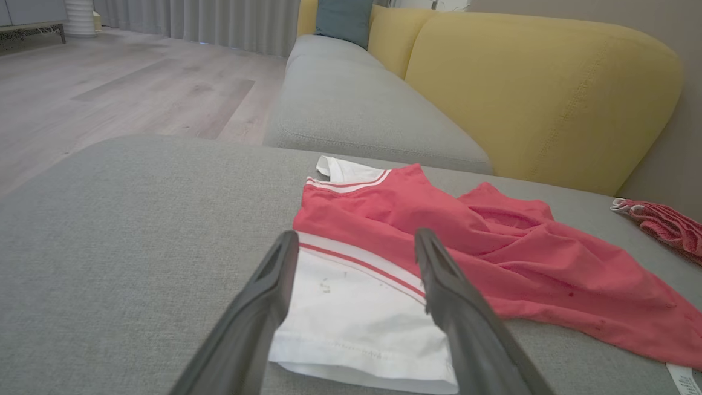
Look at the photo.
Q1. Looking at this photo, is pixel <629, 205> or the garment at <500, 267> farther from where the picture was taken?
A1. pixel <629, 205>

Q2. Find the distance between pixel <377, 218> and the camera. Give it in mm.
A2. 298

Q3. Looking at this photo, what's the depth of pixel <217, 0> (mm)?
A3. 3097

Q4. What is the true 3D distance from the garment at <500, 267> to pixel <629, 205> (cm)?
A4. 40.3

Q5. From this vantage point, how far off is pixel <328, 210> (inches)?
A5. 10.1

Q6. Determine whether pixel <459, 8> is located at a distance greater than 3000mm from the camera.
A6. Nope.

